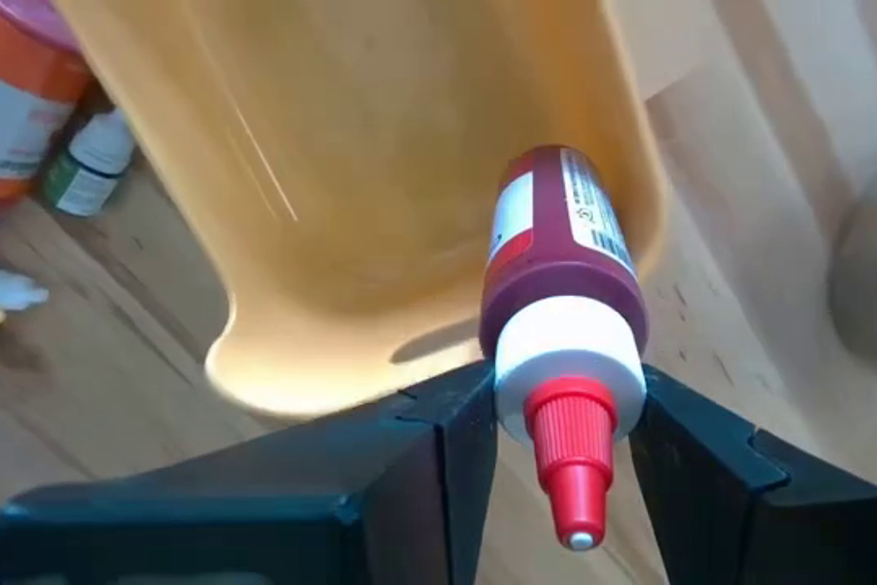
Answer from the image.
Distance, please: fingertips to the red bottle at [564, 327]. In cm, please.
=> 2.3 centimeters
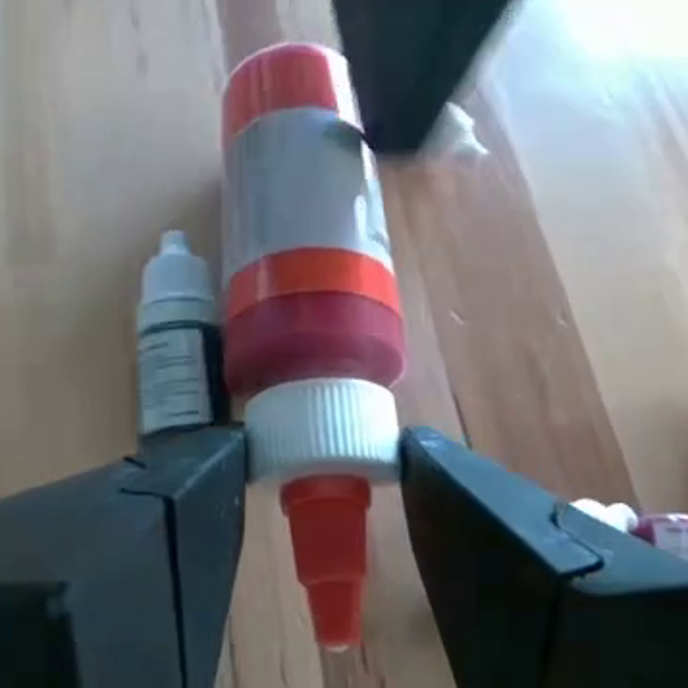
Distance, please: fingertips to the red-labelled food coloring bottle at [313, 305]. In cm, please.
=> 2.6 centimeters
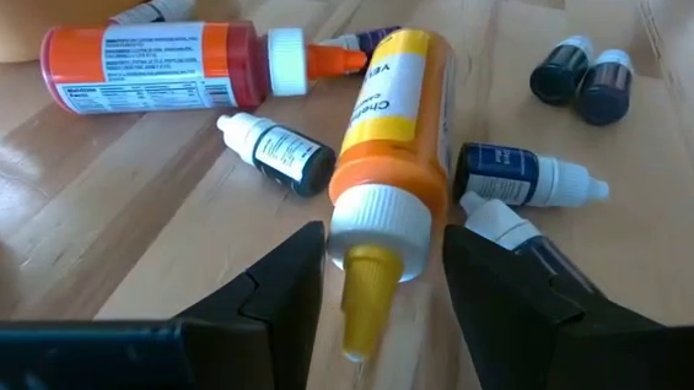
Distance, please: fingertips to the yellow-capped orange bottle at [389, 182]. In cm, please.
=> 1.8 centimeters
